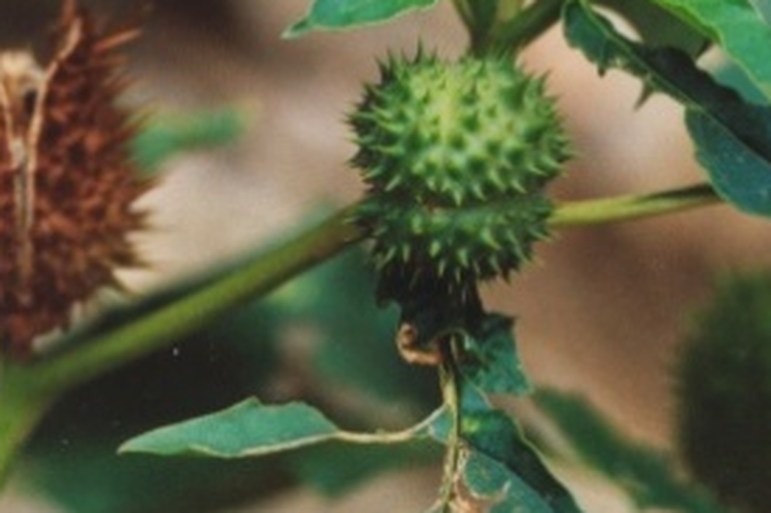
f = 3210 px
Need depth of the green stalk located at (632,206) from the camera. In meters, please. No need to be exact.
0.33
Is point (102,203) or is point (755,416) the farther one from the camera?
point (755,416)
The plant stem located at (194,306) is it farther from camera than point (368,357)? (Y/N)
N
